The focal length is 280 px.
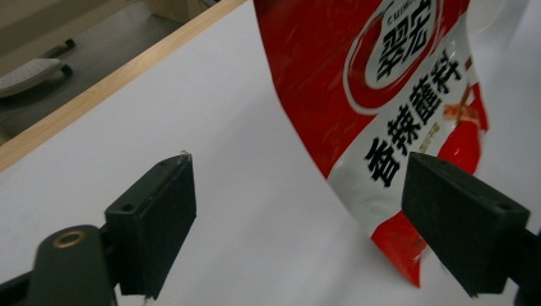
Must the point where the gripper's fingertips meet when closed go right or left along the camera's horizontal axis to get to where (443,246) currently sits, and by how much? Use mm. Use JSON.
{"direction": "right", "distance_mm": 40}

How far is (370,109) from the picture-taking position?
0.150 meters

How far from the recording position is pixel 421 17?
15.0 cm

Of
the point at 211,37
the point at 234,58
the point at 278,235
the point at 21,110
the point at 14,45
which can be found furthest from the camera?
the point at 21,110

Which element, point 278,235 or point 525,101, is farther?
point 525,101

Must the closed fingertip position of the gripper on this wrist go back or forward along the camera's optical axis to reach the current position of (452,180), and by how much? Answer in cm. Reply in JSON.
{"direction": "back", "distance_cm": 3.8}

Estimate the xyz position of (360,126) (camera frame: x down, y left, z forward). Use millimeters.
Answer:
(-14, -48, 149)

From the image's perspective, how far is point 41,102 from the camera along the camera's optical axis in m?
1.452

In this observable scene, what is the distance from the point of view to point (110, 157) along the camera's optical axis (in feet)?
1.028

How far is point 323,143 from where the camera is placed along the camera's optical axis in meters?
0.133

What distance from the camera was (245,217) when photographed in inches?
9.67

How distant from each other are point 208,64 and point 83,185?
0.221 m

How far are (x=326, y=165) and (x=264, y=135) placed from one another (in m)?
0.167

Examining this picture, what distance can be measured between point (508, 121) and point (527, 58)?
111 millimetres

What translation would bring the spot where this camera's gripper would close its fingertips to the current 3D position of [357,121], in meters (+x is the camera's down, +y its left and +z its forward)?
(-0.024, -0.036, 0.033)

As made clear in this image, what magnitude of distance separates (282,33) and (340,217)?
0.562 feet

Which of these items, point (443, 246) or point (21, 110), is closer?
point (443, 246)

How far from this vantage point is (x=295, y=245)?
0.224 metres

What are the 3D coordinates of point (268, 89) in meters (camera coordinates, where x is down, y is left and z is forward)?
(-0.079, 0.003, 0.345)

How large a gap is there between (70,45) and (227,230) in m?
2.082

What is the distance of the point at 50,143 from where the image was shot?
342 millimetres

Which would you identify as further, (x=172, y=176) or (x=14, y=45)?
(x=14, y=45)

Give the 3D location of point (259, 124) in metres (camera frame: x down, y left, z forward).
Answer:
(-0.032, 0.013, 0.311)

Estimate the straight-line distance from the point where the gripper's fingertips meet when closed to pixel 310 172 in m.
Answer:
0.153

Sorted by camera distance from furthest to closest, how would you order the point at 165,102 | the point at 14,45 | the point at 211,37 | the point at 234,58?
1. the point at 14,45
2. the point at 211,37
3. the point at 234,58
4. the point at 165,102

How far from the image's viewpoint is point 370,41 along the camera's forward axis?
5.21 inches

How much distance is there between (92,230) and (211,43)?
1.352 feet
